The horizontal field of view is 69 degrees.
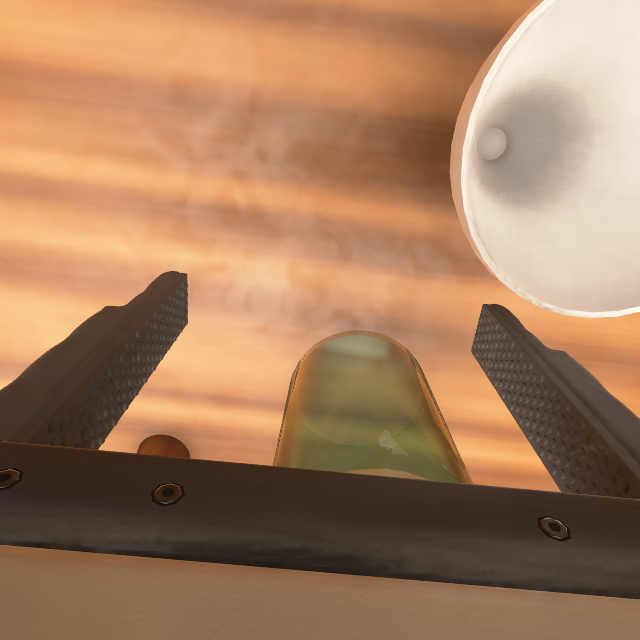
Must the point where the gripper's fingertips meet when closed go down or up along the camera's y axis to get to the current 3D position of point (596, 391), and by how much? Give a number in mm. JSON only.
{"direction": "down", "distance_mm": 24}

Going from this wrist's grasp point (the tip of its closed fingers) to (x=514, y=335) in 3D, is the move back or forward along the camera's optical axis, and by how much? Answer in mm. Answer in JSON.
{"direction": "back", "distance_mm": 35}

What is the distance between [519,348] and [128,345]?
0.131 metres

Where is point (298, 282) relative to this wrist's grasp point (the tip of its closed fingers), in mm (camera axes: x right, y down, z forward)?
(-19, -20, 76)

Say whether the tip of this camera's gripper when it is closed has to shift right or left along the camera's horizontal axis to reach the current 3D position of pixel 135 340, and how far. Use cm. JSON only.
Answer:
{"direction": "left", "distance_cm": 6.4}

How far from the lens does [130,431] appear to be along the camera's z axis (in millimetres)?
327

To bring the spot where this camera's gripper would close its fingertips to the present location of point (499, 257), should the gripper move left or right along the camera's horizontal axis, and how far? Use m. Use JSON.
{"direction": "right", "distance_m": 0.063}

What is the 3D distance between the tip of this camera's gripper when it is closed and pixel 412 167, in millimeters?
105

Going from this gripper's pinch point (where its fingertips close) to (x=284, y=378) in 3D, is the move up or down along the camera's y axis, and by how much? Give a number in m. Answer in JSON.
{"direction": "down", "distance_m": 0.042}

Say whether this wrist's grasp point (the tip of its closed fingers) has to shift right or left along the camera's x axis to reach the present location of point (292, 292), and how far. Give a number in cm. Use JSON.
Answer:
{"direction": "left", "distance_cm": 2.3}

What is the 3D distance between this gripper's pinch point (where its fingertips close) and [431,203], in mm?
102

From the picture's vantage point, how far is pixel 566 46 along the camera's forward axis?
6.85 inches

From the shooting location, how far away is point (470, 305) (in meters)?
0.288

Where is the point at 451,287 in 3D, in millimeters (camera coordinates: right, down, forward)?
(80, -20, 283)

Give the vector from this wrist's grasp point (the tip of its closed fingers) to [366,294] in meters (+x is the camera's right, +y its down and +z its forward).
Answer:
(0.023, -0.013, 0.078)

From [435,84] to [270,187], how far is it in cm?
10.2

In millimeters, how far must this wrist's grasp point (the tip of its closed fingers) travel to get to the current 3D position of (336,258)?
78

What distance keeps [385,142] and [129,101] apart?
0.453 feet

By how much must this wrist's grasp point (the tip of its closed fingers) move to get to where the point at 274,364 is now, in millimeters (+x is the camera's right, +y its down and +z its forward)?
(-36, 32, 97)

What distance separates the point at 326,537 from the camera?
0.065 meters
